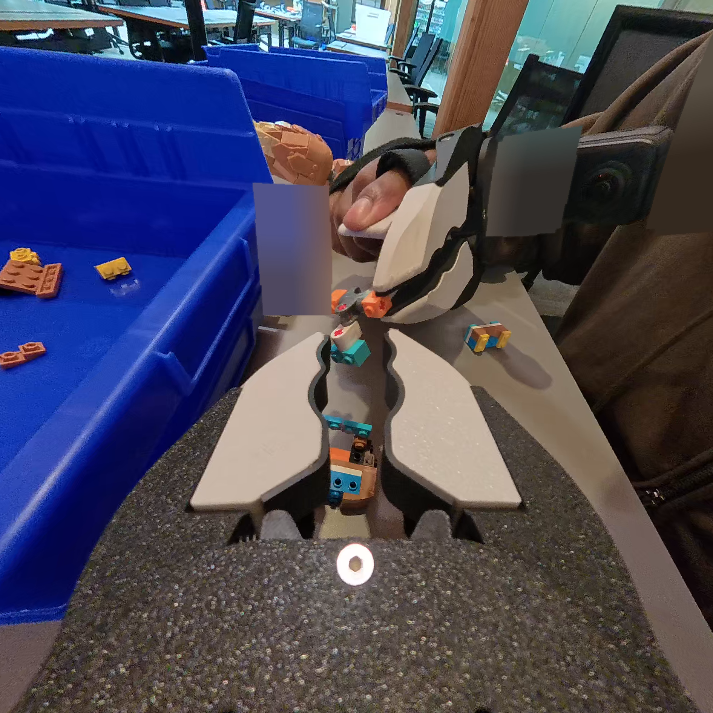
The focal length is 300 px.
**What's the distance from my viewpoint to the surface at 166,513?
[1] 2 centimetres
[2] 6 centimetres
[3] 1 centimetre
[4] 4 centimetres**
[2]

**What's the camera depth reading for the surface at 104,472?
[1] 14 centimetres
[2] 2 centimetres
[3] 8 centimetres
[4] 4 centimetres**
[3]

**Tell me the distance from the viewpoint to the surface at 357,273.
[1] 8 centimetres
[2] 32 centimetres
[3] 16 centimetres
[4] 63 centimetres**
[2]

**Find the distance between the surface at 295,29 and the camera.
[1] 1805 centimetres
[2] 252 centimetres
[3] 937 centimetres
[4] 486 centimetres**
[4]

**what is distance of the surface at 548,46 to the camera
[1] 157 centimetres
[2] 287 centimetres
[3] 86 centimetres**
[2]

